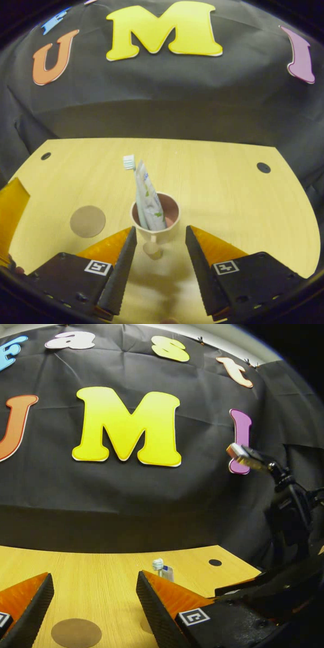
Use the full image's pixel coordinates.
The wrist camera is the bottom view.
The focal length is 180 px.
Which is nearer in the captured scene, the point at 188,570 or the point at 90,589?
the point at 90,589

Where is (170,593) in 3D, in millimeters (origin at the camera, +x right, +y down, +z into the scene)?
(14, 85, 103)

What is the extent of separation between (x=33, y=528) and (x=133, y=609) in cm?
36.5

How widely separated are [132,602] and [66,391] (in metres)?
0.696

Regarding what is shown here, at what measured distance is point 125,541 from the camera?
19.33 inches

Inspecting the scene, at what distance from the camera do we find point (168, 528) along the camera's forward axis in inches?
21.58

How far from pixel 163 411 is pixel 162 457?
0.180 meters

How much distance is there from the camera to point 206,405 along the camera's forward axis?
598mm

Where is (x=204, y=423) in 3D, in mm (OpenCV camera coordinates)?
(174, -253, 588)

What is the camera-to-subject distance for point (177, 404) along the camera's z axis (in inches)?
21.77

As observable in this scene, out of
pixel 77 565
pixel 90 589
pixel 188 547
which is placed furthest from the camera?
pixel 188 547

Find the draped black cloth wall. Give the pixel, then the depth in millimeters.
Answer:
(78, 499), 428 millimeters

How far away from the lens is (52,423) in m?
0.414

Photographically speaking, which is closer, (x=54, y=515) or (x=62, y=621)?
(x=62, y=621)

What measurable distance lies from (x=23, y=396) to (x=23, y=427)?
0.474 feet

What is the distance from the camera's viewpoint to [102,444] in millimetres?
469

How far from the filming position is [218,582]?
0.388m

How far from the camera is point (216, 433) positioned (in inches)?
23.65
